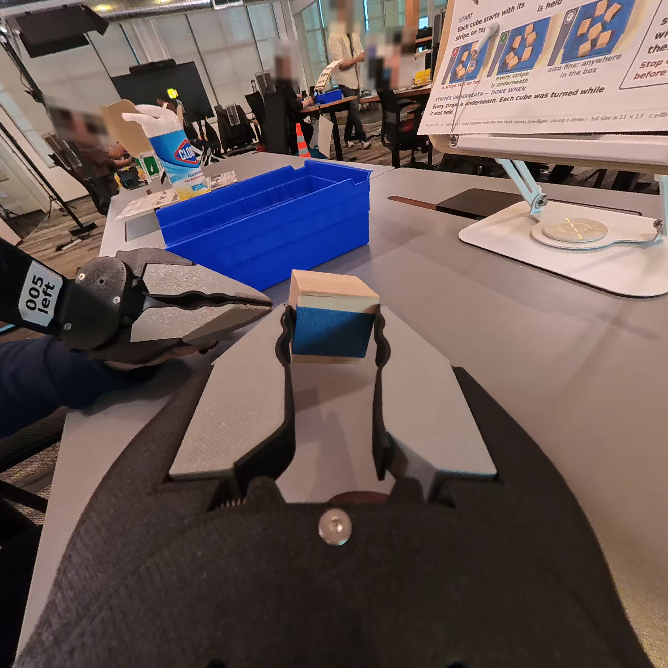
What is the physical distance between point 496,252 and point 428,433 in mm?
358

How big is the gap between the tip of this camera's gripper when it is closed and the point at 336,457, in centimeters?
11.5

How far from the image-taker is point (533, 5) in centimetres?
23.6

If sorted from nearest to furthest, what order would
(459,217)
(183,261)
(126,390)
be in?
(183,261) → (126,390) → (459,217)

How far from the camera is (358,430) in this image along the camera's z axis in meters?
0.21

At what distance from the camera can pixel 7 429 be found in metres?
0.28

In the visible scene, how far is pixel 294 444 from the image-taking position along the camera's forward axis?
7.9 centimetres

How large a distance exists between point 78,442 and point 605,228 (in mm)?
602

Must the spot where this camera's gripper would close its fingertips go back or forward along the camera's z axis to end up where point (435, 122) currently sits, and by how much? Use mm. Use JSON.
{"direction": "forward", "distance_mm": 173}

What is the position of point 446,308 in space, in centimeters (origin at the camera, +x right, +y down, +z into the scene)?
(11.9, -2.8, 29.8)

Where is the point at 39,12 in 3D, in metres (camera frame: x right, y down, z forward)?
(-1.026, -1.120, 0.977)

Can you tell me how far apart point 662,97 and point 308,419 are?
1.085 feet

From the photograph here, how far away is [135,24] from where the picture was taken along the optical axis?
16.327 feet

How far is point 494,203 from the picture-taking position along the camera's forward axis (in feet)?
1.53

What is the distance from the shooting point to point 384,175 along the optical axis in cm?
71.2

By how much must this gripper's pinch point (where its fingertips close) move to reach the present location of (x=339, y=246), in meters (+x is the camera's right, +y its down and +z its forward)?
(0.008, -0.116, 0.267)

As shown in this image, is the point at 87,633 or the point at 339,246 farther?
the point at 339,246

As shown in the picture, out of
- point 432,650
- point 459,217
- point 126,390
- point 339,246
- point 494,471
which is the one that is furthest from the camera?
point 459,217

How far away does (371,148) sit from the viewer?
15.067ft

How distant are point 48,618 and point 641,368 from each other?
317 millimetres

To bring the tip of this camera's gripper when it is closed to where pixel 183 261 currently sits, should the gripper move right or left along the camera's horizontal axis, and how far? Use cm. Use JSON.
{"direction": "left", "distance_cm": 11.2}

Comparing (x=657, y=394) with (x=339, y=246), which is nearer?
(x=657, y=394)

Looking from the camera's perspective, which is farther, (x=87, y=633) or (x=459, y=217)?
(x=459, y=217)

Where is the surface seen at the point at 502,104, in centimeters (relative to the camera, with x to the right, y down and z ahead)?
(16.0, -21.7, 26.6)

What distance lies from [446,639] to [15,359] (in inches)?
15.81

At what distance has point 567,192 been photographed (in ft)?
1.46

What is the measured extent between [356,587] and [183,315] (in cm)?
19.8
